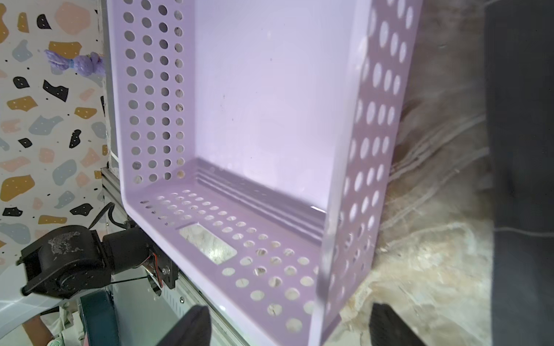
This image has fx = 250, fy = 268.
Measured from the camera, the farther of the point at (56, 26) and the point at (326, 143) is the point at (56, 26).
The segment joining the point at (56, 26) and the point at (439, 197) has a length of 73.8 centimeters.
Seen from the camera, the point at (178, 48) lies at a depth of 27.5 centimeters.
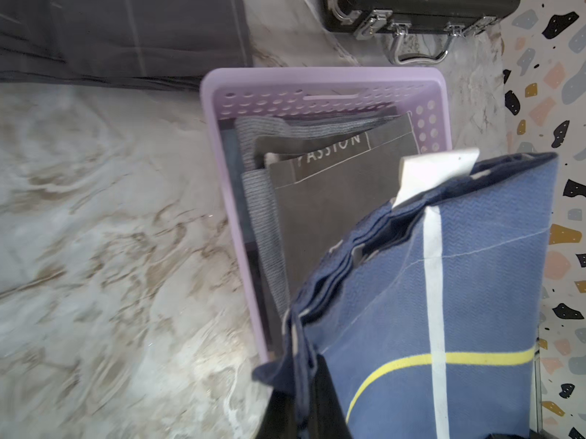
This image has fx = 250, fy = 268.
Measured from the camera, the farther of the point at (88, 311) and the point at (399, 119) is the point at (399, 119).
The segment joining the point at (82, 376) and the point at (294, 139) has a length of 27.6 centimeters.
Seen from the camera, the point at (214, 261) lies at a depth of 26.2 centimeters.
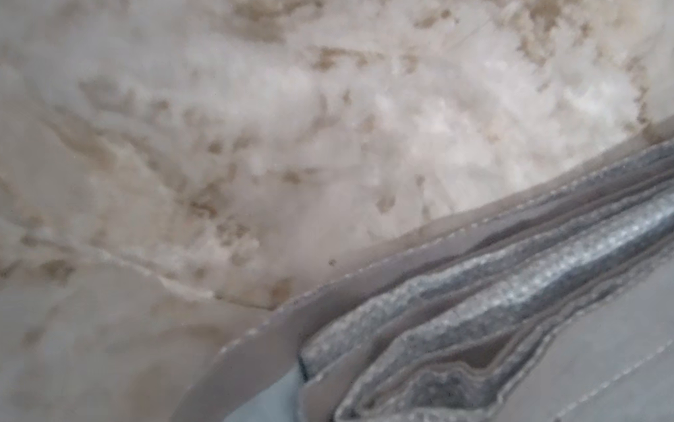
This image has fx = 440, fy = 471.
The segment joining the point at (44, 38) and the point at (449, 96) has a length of 7.8 centimeters.
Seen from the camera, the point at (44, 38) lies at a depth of 8.5 centimeters.
